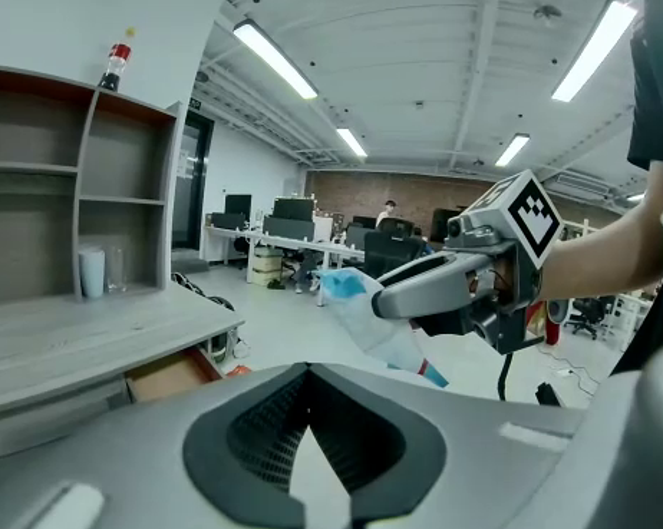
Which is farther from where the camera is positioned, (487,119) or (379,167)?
(379,167)

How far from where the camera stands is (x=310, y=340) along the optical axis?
5.977 ft

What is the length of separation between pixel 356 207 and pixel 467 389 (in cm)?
445.4

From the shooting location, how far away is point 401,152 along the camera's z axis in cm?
433.3

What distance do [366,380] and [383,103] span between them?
365.1 cm

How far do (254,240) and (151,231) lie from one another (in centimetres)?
256.9

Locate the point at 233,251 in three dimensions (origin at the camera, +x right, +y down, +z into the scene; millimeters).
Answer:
(-1916, -253, 3954)

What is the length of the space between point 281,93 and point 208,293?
10.074ft

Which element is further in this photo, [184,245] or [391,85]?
[184,245]

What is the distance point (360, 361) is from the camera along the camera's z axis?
1.62m

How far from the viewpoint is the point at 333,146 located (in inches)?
176.07

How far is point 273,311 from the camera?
7.434 ft

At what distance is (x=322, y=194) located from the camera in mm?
5435

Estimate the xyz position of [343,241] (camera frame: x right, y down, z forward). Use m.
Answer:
(0.154, -0.286, 2.682)

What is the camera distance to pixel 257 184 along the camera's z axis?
431.6cm

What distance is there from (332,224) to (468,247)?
8.087ft

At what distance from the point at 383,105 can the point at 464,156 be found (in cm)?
220.6

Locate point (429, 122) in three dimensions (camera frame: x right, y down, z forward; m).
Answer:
(1.609, -2.239, 2.967)

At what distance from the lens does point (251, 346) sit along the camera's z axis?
1567mm

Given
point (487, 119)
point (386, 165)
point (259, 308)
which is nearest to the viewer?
point (259, 308)

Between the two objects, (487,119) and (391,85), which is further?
(487,119)

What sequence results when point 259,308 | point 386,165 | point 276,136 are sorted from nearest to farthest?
1. point 259,308
2. point 276,136
3. point 386,165

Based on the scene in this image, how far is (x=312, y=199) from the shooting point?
8.797 feet
